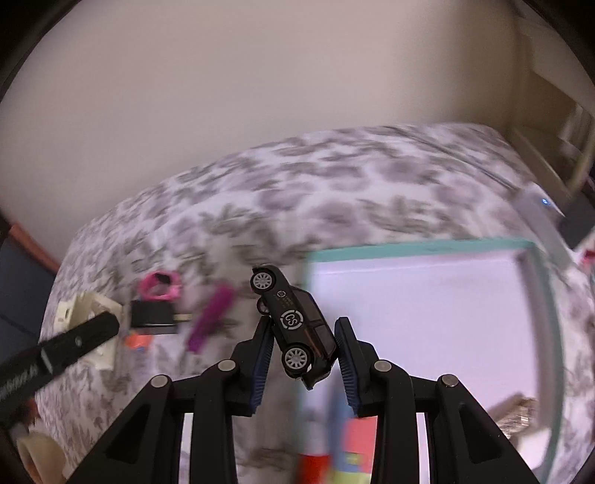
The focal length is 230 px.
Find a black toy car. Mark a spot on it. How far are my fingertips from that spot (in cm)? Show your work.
Where the fingertips would meet: pixel (303, 325), depth ≈ 12.9 cm
Black toy car: pixel (304, 338), depth ≈ 9.9 cm
Ahead = object depth - fingertip depth = 9.9 - 12.9 = -3.0 cm
Right of the fingertips ≈ 0.0 cm
Down from the fingertips ≈ -0.2 cm
Distance = sqrt(ahead^2 + right^2 + down^2) = sqrt((-3.0)^2 + 0.0^2 + (-0.2)^2) = 3.0 cm
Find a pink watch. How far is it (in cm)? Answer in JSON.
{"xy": [160, 278], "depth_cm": 24.7}
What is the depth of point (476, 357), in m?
0.133
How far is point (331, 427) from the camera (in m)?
0.140
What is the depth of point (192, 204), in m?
0.327
